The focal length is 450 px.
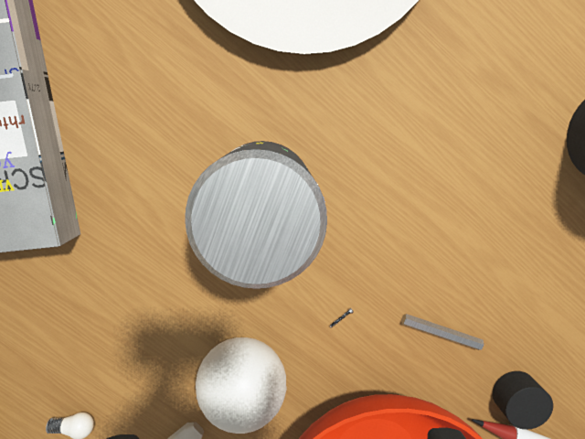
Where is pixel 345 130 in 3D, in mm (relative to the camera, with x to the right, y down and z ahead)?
(38, -65, 332)

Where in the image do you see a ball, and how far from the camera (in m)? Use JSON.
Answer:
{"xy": [240, 385], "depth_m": 0.304}

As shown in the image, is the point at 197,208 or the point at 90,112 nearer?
the point at 197,208

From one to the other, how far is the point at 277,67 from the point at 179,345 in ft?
0.746

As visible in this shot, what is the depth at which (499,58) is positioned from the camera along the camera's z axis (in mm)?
325

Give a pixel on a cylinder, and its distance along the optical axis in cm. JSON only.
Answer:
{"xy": [522, 400], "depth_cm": 35.6}

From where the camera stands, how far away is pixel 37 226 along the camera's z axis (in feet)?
1.002

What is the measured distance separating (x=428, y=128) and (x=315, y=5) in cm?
11.8

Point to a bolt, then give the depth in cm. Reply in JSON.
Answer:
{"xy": [342, 316], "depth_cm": 36.0}

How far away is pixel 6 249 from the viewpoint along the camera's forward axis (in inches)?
12.12

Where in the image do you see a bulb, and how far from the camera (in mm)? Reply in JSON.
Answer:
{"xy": [71, 425], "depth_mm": 356}

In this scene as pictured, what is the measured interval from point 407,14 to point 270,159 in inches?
6.74

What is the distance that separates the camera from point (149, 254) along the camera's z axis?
1.139 ft

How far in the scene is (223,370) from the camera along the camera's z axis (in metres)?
0.309

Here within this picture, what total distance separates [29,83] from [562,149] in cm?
37.6

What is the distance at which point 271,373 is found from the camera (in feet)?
1.036

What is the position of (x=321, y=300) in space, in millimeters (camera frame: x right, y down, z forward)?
(23, 64, 359)

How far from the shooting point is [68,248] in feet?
1.129

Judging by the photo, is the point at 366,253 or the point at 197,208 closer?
the point at 197,208

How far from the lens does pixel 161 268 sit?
1.147 ft

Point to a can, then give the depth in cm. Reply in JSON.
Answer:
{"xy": [256, 216], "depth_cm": 23.1}

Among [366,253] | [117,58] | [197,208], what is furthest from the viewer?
[366,253]
